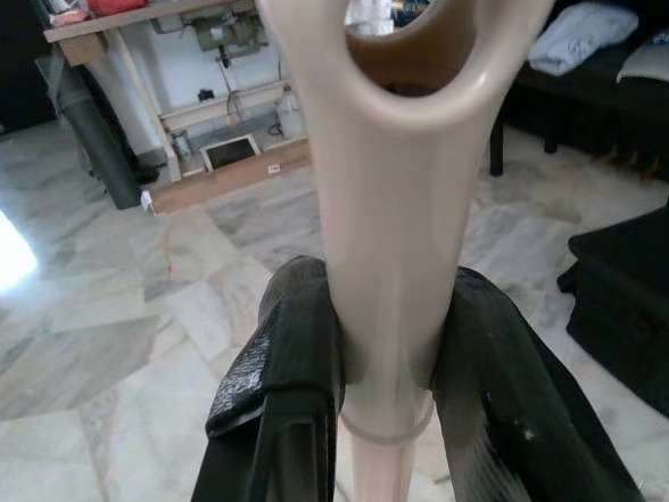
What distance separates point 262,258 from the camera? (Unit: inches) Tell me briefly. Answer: Point 262,258 sits 57.5 inches from the camera.
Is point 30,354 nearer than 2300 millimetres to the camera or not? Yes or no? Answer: yes
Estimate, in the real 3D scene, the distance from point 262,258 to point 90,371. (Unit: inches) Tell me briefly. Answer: The straight-line distance between point 262,258 and point 90,371 is 21.7 inches.
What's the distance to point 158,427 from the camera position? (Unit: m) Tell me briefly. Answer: Point 158,427 lies at roughly 1.024 metres from the camera.
